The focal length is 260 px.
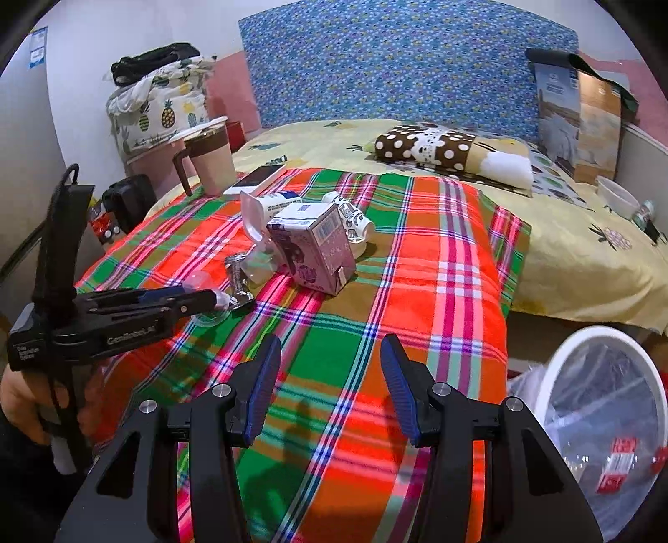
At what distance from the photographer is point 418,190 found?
0.35m

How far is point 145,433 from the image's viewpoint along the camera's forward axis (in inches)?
2.00

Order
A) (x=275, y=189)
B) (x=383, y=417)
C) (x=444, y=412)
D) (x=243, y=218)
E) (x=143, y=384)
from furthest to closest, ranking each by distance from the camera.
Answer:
(x=275, y=189) > (x=243, y=218) > (x=143, y=384) > (x=383, y=417) > (x=444, y=412)

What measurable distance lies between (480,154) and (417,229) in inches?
18.69

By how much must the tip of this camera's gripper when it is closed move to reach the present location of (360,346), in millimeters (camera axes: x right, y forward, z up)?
(24, 56, -14)

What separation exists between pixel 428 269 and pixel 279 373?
16.0cm

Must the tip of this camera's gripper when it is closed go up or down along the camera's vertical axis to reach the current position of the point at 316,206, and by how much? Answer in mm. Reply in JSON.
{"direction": "up", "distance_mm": 93}

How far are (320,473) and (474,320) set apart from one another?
0.16m

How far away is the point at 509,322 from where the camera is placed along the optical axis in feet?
1.76

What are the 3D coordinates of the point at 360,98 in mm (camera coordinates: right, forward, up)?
(178, 1118, 946)

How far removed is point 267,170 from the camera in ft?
1.57

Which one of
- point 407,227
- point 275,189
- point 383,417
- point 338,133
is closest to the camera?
point 383,417

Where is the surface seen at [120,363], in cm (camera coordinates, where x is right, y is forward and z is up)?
(-20.6, 18.5, -8.6)

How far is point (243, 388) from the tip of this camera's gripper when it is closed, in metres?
0.06

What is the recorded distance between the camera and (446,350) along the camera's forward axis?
0.17 meters

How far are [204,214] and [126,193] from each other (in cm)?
85.6

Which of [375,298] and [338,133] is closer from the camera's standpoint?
[375,298]

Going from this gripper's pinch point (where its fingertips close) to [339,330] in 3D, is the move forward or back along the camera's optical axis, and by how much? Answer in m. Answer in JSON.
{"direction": "forward", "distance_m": 0.069}

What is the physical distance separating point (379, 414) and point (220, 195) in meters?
0.45

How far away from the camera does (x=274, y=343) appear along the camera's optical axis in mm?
110

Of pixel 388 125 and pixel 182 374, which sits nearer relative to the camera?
pixel 182 374

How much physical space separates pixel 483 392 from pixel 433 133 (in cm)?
72.8

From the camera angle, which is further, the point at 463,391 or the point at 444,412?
the point at 463,391

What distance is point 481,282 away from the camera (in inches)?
8.12

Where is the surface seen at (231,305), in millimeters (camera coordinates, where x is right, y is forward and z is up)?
(-87, 224, -26)

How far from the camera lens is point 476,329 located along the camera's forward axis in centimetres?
17.6

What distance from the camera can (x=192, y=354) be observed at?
0.20 metres
